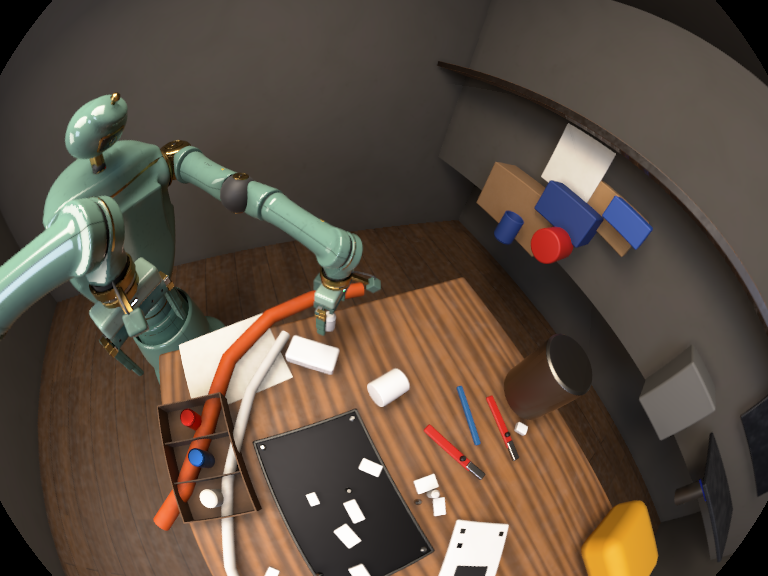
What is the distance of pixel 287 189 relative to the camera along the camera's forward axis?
1633 mm

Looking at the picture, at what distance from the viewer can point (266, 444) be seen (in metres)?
0.487

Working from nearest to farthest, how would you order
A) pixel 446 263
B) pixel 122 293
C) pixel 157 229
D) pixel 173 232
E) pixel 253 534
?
1. pixel 122 293
2. pixel 253 534
3. pixel 157 229
4. pixel 173 232
5. pixel 446 263

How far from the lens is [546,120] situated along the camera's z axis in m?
1.097

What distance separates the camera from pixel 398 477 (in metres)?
0.507

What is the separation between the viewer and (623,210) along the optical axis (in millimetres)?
749

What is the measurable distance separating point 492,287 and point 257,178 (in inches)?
78.53

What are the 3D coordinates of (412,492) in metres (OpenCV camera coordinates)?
(0.066, 0.476, 0.486)

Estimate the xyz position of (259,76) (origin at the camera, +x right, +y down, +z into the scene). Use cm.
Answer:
(-66.4, -112.7, 98.1)

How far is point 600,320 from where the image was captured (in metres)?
1.555

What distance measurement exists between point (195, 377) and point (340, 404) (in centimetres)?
39.2

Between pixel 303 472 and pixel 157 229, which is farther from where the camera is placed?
pixel 157 229

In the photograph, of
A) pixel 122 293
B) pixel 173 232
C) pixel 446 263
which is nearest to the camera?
pixel 122 293

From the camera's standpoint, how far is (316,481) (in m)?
0.459

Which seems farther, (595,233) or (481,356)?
(595,233)

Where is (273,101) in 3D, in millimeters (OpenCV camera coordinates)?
(-619, -1045, 1135)

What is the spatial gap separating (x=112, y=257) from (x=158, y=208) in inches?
19.88

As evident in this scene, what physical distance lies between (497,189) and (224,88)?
5.326 feet

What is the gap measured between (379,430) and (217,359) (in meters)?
0.459

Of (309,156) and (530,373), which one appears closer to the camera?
(530,373)

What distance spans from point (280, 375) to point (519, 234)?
4.329 feet

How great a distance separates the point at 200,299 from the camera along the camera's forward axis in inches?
57.26

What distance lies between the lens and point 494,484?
0.517m
